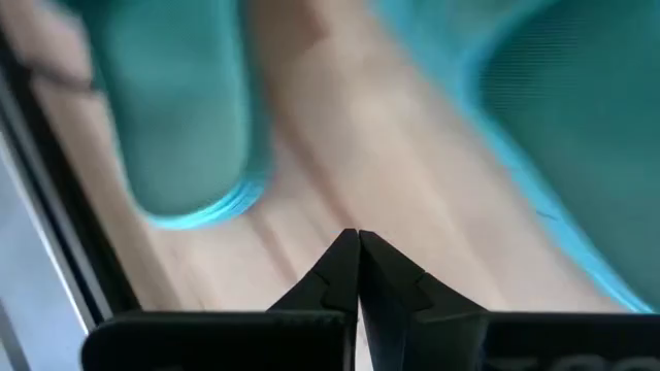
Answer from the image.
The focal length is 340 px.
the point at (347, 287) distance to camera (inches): 3
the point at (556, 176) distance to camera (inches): 6
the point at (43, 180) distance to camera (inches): 8
